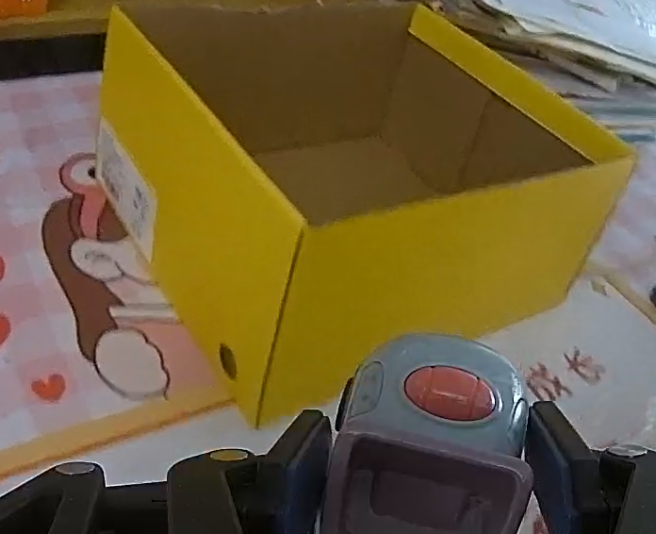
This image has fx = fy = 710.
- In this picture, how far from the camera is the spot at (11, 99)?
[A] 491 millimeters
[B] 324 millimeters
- [A]
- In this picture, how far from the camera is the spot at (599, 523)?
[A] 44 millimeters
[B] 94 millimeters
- [B]
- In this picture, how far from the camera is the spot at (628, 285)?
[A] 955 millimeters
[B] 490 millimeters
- [B]
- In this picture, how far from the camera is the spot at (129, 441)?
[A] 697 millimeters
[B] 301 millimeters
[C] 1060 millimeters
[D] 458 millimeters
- [B]
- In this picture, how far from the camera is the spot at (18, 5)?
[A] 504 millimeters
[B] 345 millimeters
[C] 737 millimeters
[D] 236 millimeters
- [A]
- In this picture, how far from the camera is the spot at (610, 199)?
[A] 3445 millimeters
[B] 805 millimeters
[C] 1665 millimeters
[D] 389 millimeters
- [D]
